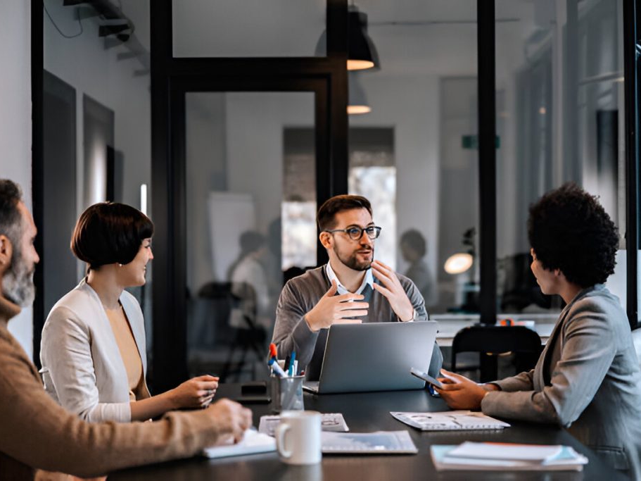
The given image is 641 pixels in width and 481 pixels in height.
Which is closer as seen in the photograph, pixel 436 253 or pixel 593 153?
pixel 593 153

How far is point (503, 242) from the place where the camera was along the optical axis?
6.94 m

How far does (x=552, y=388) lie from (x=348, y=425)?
1.74 ft

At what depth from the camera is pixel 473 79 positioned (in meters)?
7.06

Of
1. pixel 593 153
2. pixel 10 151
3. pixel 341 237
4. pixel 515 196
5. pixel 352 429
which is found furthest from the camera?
pixel 515 196

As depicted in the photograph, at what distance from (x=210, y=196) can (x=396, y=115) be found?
9.99ft

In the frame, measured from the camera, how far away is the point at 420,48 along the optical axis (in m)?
6.99

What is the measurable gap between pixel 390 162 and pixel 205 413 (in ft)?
19.1

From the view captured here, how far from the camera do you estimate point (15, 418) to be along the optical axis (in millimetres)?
1597

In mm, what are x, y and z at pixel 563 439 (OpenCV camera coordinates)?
(579, 475, 1939)

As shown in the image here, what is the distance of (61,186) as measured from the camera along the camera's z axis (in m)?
4.80

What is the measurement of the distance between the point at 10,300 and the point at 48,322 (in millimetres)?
565

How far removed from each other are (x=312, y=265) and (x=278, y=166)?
0.63 meters

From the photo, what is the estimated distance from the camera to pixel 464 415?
219 centimetres

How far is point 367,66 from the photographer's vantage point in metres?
6.07

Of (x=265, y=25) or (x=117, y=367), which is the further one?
(x=265, y=25)

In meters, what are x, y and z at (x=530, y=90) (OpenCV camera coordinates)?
(1.74, -1.24, 6.75)

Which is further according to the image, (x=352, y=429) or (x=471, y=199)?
(x=471, y=199)

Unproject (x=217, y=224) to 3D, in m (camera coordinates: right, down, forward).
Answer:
(-0.61, -0.09, 4.80)

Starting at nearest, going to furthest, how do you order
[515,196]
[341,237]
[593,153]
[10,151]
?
[341,237], [10,151], [593,153], [515,196]

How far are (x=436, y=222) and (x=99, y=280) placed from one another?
5.06 m

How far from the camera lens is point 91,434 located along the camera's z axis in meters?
1.63

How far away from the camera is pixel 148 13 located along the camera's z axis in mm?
4741
